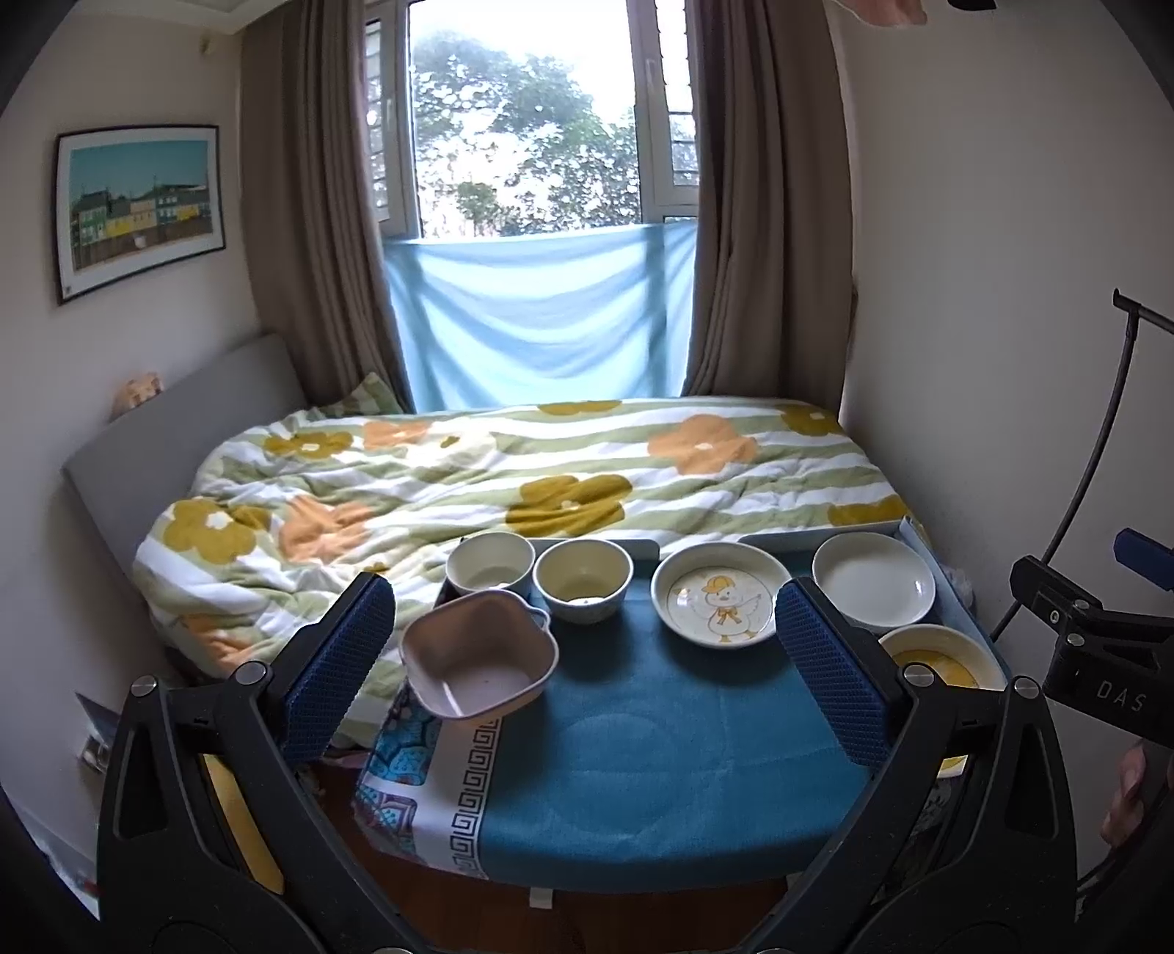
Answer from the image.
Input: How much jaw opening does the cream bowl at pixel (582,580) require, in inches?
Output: 4.4 in
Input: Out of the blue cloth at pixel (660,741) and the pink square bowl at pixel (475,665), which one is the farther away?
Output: the pink square bowl
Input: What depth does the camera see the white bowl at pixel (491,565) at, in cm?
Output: 57.1 cm
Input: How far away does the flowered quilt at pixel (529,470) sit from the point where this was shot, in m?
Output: 1.168 m
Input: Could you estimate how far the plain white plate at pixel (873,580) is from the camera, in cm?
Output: 49.6 cm
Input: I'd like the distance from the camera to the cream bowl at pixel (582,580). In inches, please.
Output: 21.4 in
